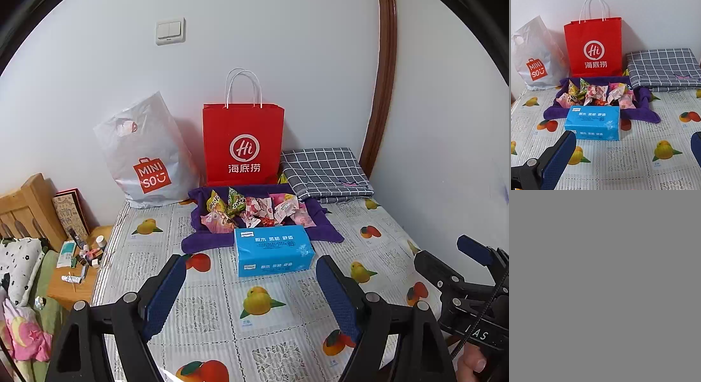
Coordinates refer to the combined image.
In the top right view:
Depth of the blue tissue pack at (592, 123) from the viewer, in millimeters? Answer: about 382 mm
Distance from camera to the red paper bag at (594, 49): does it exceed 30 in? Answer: no
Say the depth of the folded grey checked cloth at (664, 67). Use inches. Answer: about 23.7 in
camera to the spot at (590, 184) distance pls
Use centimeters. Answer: about 29.7 cm
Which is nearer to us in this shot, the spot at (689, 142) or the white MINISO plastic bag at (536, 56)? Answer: the spot at (689, 142)
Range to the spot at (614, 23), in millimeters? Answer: about 498 mm
